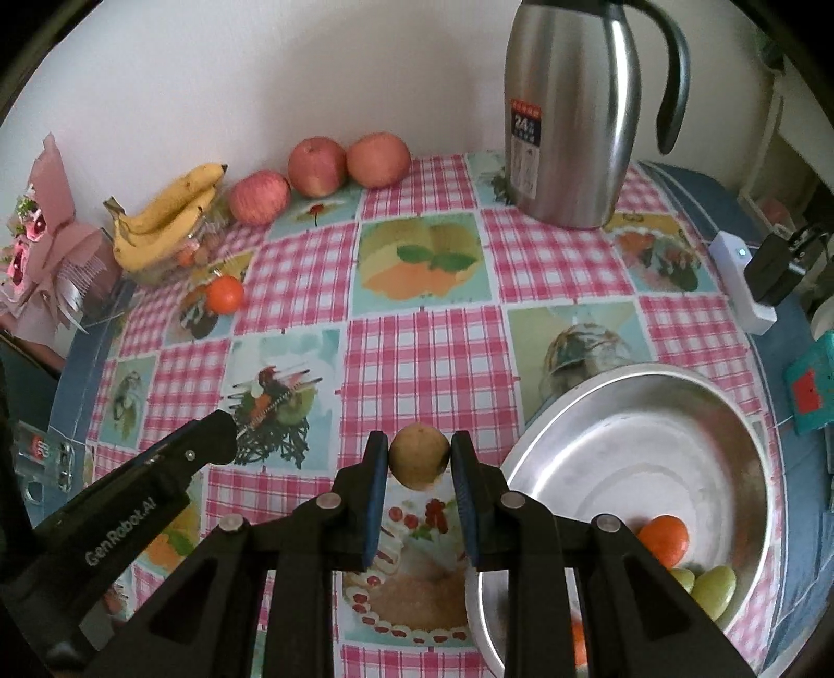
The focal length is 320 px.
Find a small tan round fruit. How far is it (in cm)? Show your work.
Pixel: (418, 455)
Edge pixels: (396, 479), (439, 431)
Apparent span = sqrt((439 - 396)^2 + (479 - 431)^2) = 64 px
Real span: about 2.5 cm
Depth = focal length * real span / apparent span = 320 * 2.5 / 64 = 12.5 cm
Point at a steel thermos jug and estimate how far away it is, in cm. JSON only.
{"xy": [568, 115], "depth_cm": 17.5}
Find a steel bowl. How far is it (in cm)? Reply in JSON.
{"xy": [574, 412], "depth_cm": 17.1}
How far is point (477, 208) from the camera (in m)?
0.30
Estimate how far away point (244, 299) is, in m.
0.29
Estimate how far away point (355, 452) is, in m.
0.21
